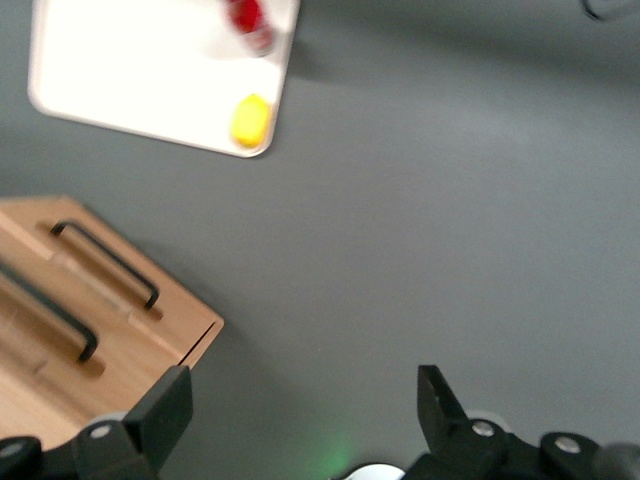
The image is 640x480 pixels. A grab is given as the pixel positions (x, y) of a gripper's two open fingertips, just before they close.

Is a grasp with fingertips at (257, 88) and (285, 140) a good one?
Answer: No

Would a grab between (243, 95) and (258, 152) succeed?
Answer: Yes

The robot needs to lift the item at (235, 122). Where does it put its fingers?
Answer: [[230, 116], [276, 129]]

